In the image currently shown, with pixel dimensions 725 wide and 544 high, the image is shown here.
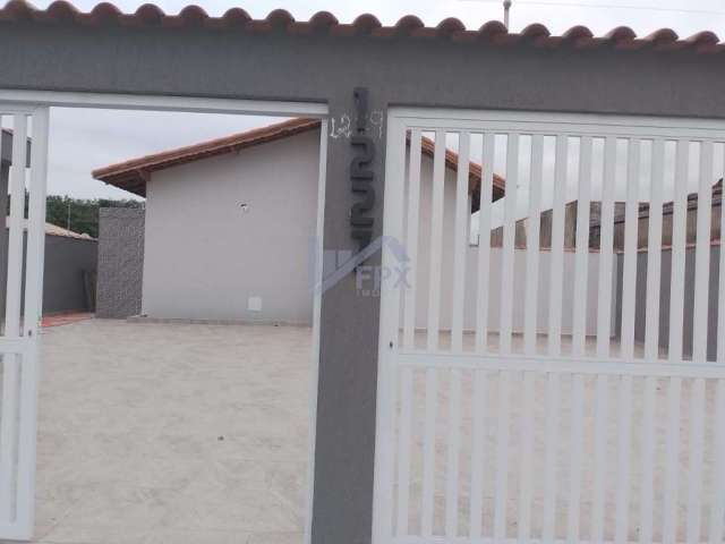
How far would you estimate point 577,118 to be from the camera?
3576 mm

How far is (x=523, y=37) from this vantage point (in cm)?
340

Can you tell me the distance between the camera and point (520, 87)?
3.53 meters

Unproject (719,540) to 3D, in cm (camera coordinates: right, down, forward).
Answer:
(227, 170, 367)

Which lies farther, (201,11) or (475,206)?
(475,206)

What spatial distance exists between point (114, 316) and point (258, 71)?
615 inches

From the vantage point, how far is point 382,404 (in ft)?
11.8

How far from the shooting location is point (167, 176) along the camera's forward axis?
596 inches

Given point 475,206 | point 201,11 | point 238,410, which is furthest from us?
point 475,206

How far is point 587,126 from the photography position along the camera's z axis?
3.59 metres

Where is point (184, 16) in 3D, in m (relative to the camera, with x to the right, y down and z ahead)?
(-1.05, -1.50, 3.38)

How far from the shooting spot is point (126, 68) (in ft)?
11.6

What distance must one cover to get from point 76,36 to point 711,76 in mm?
3919

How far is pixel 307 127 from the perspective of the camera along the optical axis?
1475cm

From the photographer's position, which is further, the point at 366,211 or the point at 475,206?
the point at 475,206

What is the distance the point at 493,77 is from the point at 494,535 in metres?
2.86

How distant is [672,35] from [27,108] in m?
3.96

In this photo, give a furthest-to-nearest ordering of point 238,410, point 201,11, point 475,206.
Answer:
point 475,206
point 238,410
point 201,11

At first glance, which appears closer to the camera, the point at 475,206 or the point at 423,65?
the point at 423,65

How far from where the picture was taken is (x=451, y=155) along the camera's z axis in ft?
38.2

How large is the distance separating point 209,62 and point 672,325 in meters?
3.33

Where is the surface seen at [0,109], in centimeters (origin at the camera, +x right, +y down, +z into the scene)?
(-230, -103, 366)

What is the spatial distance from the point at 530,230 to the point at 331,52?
1.67 meters
